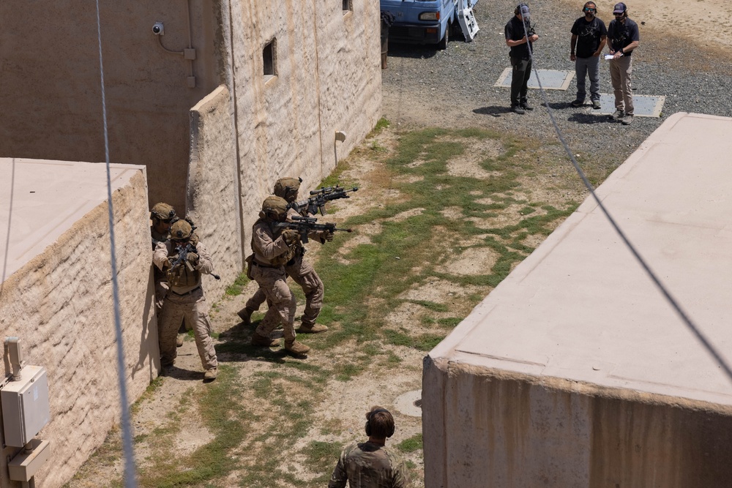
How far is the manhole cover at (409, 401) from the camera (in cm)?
1779.7
